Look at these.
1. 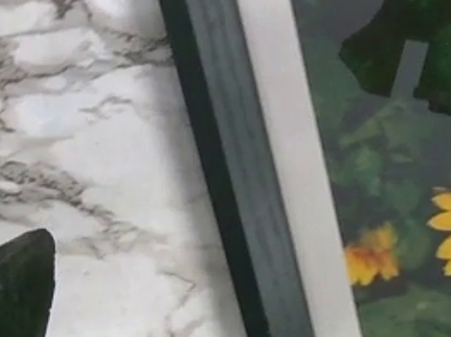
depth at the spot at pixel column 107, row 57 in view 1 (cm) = 26.3
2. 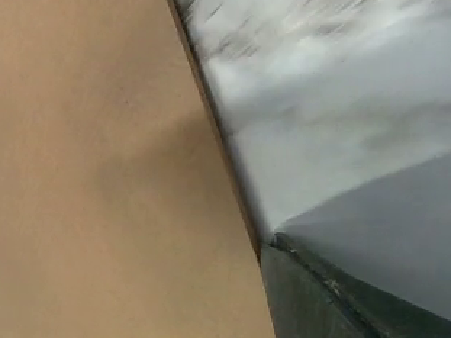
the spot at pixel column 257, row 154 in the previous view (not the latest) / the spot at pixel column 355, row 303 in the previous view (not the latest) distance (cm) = 7.8
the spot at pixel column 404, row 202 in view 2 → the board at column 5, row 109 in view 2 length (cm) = 13.7
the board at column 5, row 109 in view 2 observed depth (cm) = 19.3
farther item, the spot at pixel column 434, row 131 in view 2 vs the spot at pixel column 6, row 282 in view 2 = spot at pixel column 6, row 282 in view 2
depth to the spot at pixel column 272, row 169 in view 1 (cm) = 27.6
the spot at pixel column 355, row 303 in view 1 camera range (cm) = 28.5
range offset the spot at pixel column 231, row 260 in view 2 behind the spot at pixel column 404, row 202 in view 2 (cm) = 3.3
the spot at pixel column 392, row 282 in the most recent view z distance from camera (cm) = 13.5
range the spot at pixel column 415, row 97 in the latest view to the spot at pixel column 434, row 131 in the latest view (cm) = 0.7
